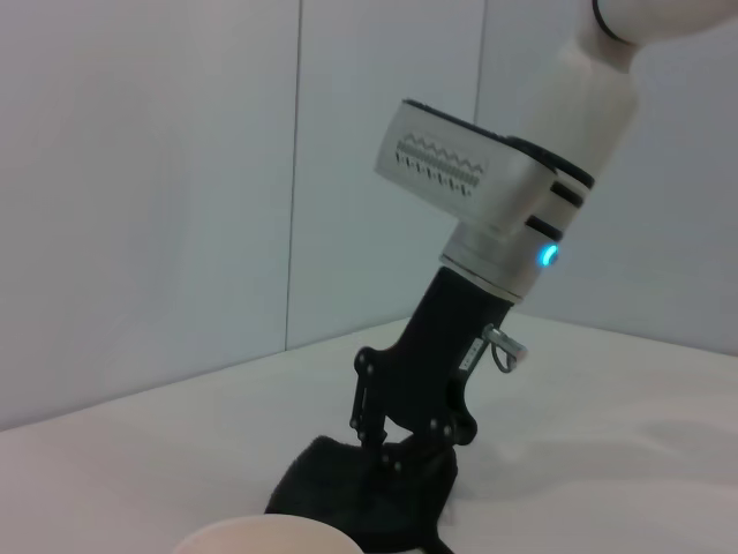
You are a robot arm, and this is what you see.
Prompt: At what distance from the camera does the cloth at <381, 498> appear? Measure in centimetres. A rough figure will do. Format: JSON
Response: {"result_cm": 41}

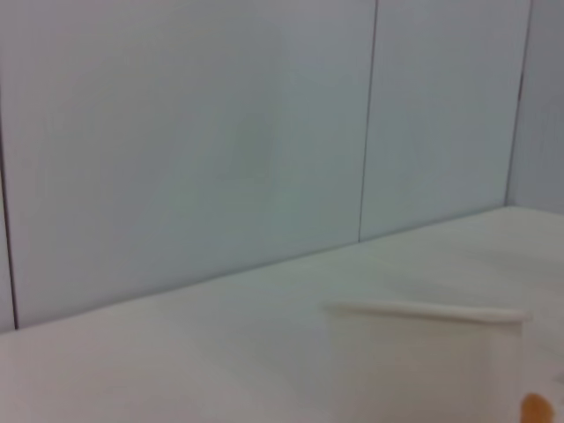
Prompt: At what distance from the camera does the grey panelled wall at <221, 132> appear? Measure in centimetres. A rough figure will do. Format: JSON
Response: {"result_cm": 51}

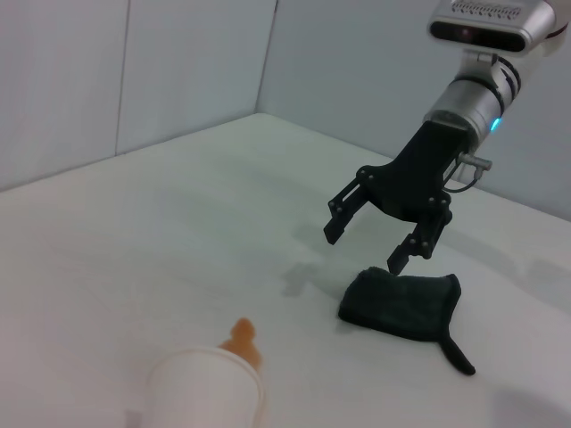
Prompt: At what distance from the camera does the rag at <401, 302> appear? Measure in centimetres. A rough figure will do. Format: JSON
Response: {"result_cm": 52}

